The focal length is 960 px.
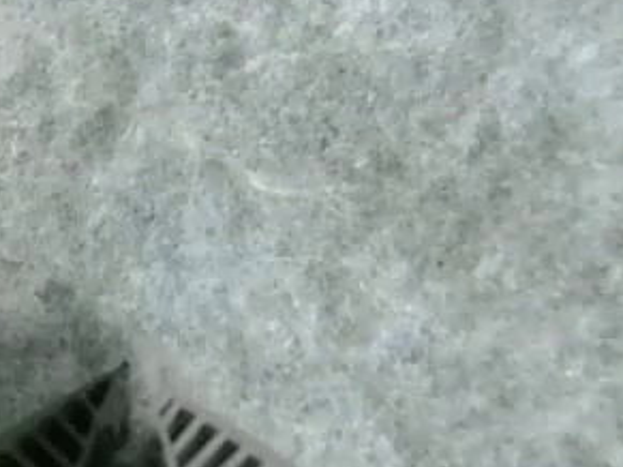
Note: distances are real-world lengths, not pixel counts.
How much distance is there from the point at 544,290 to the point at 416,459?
0.093ft

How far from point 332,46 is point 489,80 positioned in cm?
2.2

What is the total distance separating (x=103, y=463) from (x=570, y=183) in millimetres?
72

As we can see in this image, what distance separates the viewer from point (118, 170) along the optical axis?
0.459ft

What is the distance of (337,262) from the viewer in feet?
0.45

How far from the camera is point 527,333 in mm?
135

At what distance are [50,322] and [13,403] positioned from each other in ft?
0.04

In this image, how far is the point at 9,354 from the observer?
0.454ft

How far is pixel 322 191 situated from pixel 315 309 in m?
0.02

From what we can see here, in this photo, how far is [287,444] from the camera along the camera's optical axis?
13.5 centimetres

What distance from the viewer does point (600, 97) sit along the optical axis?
0.14 m

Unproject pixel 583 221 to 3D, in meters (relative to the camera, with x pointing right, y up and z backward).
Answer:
(0.036, 0.002, -0.135)

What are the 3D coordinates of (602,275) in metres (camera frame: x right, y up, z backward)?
(0.038, -0.006, -0.135)

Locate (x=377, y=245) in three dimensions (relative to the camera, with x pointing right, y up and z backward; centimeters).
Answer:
(0.9, -0.2, -13.7)

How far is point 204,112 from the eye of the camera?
140mm

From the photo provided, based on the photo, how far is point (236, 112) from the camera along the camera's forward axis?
13.9cm

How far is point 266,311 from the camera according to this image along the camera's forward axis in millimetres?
137

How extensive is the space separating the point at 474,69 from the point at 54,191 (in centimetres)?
6.2
